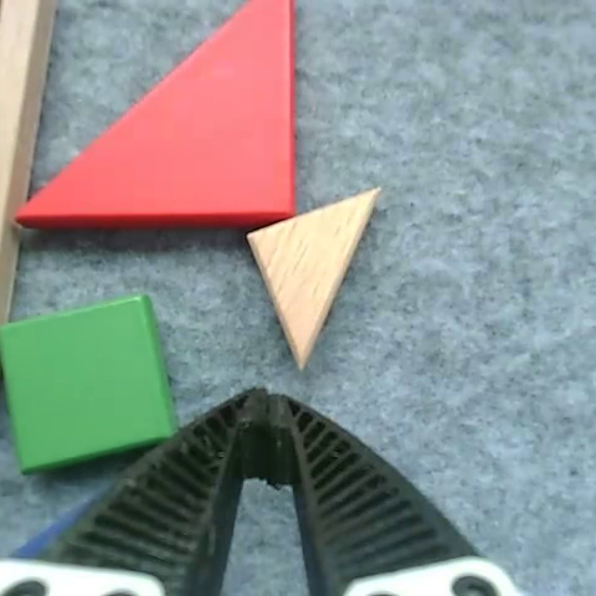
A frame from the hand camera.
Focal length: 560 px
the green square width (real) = 4 centimetres
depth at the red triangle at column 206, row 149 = 14 centimetres
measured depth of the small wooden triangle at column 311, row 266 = 13 centimetres
